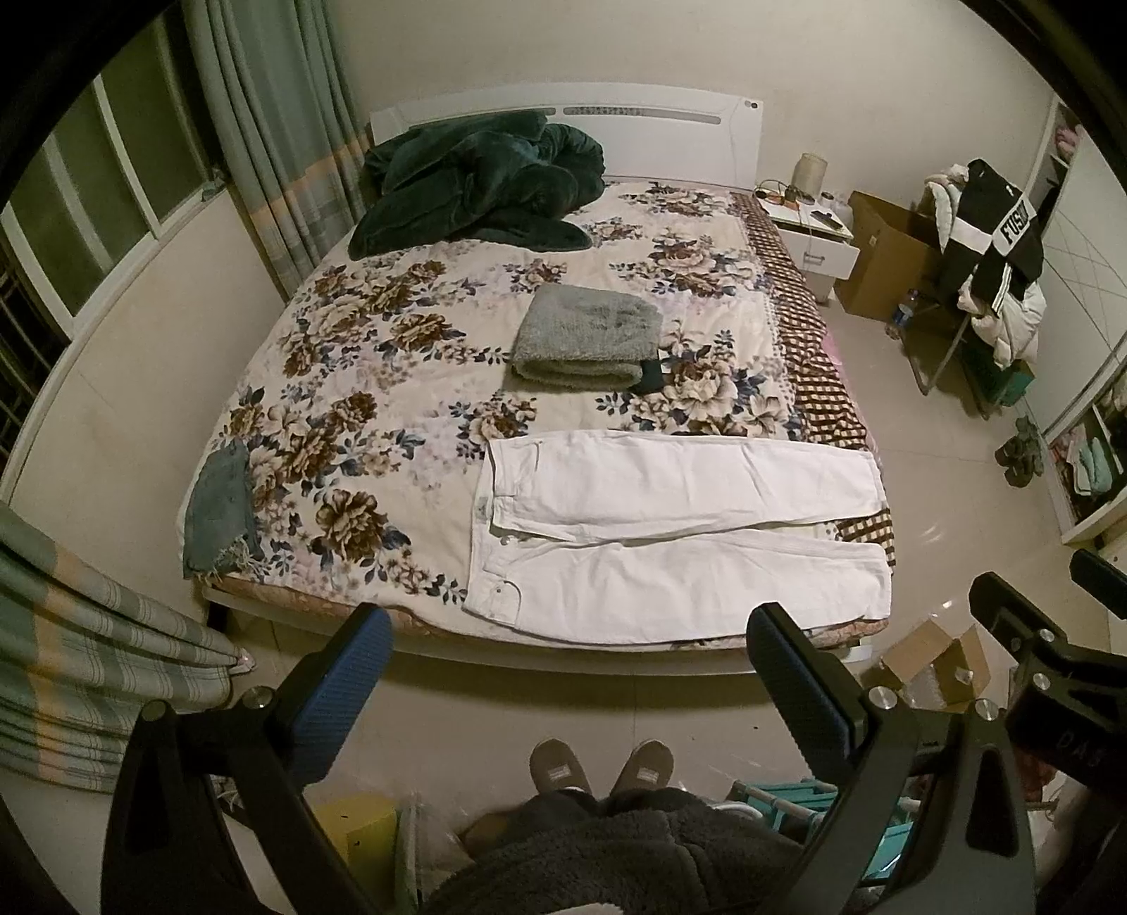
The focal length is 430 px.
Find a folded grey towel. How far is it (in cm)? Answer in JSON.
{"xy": [585, 338], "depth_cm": 84.2}
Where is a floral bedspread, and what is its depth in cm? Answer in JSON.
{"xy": [395, 367], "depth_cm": 98.4}
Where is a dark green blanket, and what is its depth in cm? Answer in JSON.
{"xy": [480, 191], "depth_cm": 113.4}
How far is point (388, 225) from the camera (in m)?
1.228
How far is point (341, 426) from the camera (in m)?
0.900
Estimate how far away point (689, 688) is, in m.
1.032
